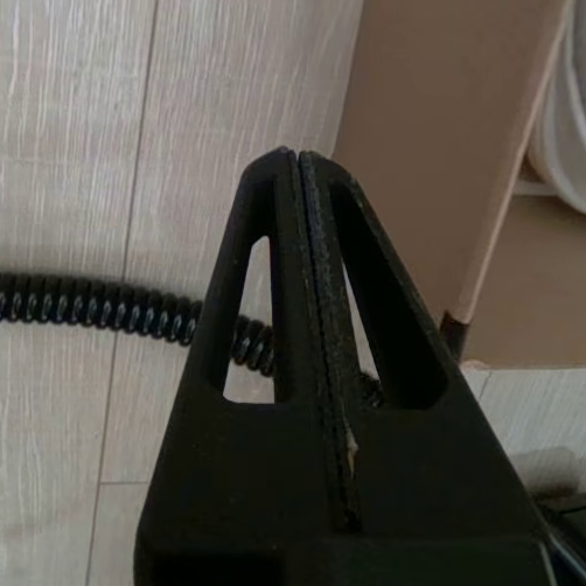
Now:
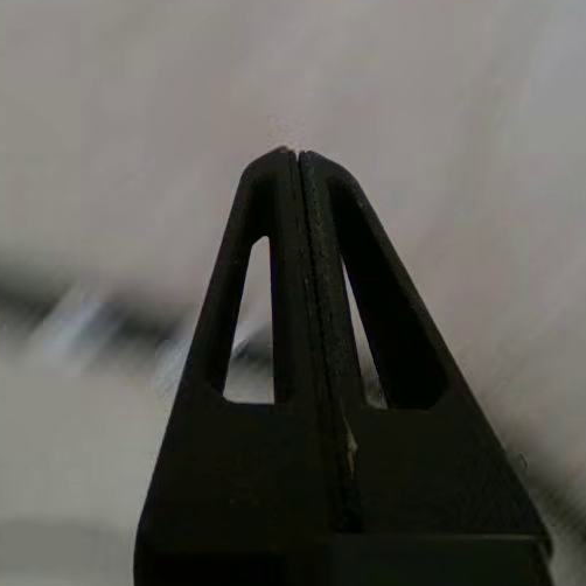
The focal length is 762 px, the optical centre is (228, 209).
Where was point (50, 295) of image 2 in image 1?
out of view
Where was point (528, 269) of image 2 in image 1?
[236, 127]
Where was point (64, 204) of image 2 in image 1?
out of view
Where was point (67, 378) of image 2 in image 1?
out of view
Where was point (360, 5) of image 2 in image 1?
out of view
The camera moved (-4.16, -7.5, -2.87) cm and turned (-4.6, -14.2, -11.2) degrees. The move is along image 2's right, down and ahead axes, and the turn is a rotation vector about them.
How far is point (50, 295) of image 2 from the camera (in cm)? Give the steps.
Match in image 1: out of view, so can't triangulate
Depth ~ 36.3 cm
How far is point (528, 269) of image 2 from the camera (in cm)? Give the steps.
Match in image 1: (236, 127)
Lens distortion: small
Without the rotation = (236, 127) rotated by (4.6, 14.2, 11.2) degrees = (453, 83)
Disparity in y = 83 - 269 = -186 px
Pixels from centre = 83 - 209 = -126 px
Depth = (focal length * move down - pixels from centre * move ahead) / disparity = (762 * (-7.5) - (-126) * (-2.87)) / (-186) = (-5715 - 361.62) / (-186) = -6076.62 / (-186) = 32.7 cm
